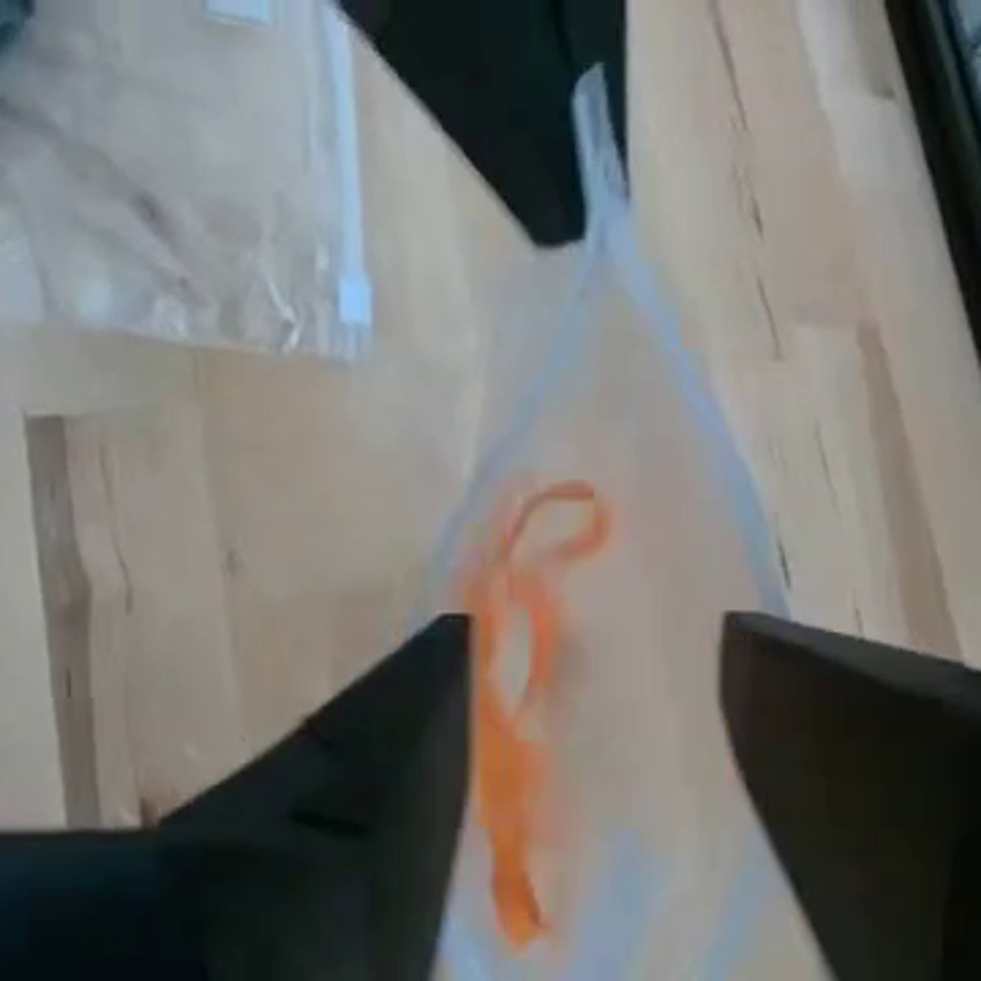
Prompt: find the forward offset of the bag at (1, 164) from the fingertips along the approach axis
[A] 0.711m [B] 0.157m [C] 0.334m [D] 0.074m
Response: B

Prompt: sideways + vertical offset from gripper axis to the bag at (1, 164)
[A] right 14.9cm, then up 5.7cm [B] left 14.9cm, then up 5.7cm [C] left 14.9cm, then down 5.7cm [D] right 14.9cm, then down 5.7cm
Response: B

